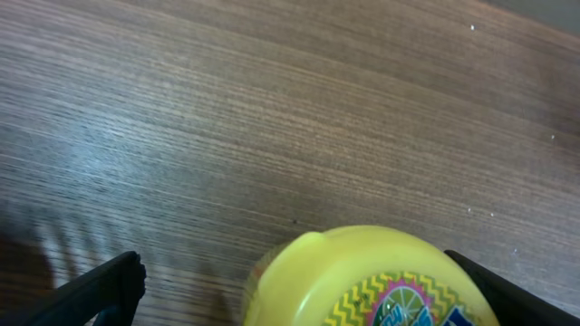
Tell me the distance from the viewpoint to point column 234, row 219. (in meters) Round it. I'd estimate 0.15 m.
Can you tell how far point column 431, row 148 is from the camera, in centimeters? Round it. Around 19 cm.
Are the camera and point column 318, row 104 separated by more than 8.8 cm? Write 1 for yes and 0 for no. 1
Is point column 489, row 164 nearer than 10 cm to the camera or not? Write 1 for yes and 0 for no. 0
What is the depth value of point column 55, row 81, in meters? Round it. Maybe 0.16 m.
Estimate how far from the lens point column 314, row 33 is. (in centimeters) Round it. Close to 20 cm.
